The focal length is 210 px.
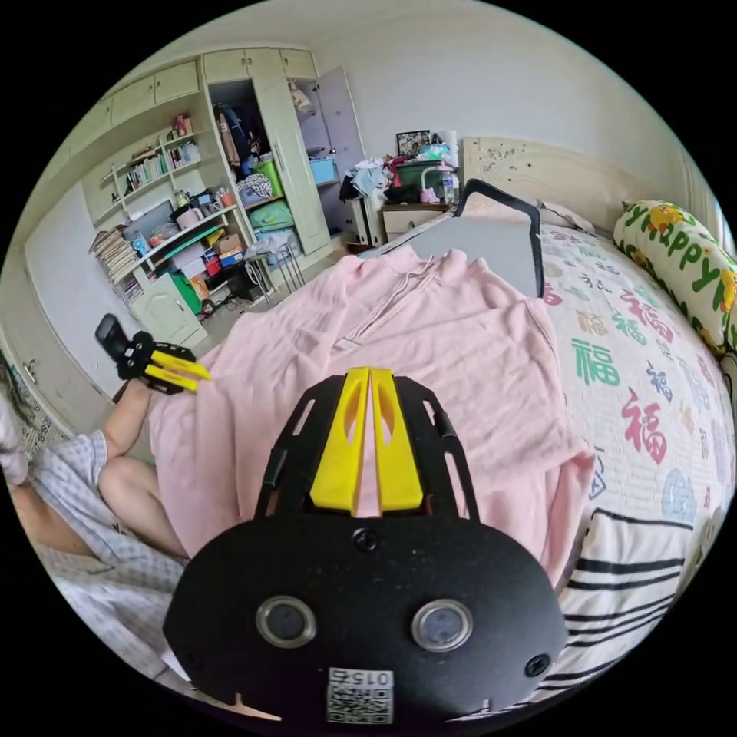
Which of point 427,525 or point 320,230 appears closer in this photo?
point 427,525

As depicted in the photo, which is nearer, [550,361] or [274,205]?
[550,361]

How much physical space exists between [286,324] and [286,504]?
1.307 feet

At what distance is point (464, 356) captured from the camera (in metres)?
0.270

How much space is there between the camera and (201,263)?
1.509 meters

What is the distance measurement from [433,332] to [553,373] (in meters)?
0.178

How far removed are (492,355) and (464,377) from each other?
0.186 feet

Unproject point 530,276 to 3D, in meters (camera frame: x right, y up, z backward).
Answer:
(0.417, 0.243, -0.432)

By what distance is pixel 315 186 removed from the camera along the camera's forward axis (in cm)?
170.8

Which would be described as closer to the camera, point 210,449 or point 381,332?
point 210,449

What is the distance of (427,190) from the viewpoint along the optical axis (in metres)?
1.276

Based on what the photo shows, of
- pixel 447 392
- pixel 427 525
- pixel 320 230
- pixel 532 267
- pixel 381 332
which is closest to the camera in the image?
pixel 427 525

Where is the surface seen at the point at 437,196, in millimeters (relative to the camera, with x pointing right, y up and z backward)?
(532, 1369, -1312)

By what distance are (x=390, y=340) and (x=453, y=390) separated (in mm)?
120

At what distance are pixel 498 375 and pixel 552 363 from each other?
0.084 meters

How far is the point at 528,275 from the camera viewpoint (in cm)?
43.7

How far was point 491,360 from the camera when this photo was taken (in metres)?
0.257

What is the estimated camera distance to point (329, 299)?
432 mm

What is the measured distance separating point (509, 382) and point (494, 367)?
2.9 cm

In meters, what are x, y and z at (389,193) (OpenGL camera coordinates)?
(0.169, 1.472, -1.435)

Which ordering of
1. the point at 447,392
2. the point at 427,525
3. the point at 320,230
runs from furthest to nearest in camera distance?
1. the point at 320,230
2. the point at 447,392
3. the point at 427,525

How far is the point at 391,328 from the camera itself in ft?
1.111

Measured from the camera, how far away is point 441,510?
54mm
